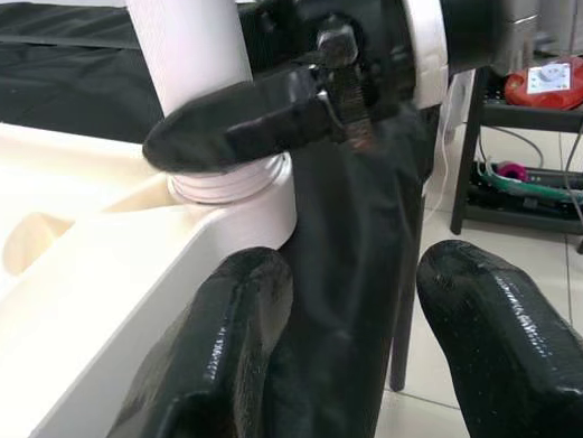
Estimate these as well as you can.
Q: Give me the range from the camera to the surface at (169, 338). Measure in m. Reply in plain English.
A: From the look of it, the surface at (169, 338) is 0.068 m from the camera.
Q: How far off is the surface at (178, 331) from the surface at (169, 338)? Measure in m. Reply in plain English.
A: The surface at (169, 338) and the surface at (178, 331) are 0.002 m apart.
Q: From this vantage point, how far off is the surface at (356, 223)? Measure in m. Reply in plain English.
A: In this image, the depth of the surface at (356, 223) is roughly 0.231 m.
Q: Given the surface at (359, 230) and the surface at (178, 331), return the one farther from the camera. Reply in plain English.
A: Of the two, the surface at (359, 230) and the surface at (178, 331), the farther is the surface at (359, 230).
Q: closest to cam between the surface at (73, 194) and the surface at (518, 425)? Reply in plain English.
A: Comparing the surface at (73, 194) and the surface at (518, 425), the smaller distance from the camera belongs to the surface at (518, 425).
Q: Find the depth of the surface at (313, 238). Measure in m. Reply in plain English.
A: The surface at (313, 238) has a depth from the camera of 0.226 m.
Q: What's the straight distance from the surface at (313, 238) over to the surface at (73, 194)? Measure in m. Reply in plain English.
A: The straight-line distance between the surface at (313, 238) and the surface at (73, 194) is 0.122 m.
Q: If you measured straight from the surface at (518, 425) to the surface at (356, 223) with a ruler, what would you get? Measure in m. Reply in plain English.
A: The direct distance between the surface at (518, 425) and the surface at (356, 223) works out to 0.173 m.
